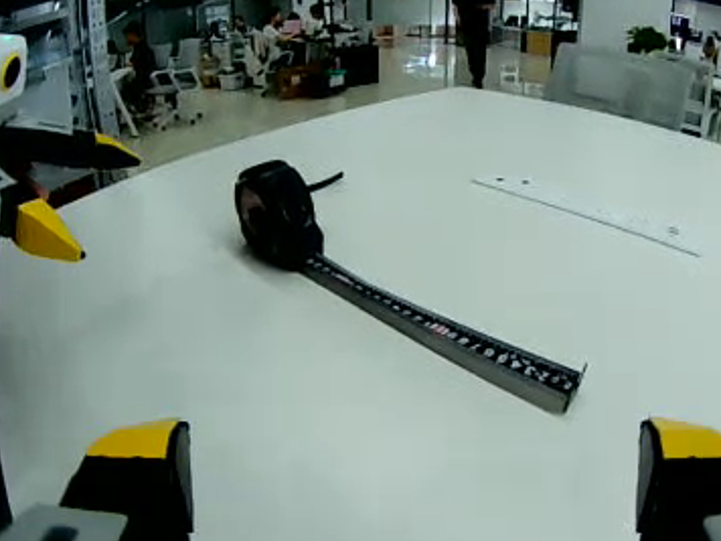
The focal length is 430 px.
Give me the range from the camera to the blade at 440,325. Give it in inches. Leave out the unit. 11.6
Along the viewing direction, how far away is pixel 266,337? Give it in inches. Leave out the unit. 12.1
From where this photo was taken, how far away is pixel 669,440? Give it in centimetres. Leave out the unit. 7.9
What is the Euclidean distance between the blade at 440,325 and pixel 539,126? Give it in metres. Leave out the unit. 0.627
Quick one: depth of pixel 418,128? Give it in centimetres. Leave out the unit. 74.4
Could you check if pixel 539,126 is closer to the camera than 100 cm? Yes
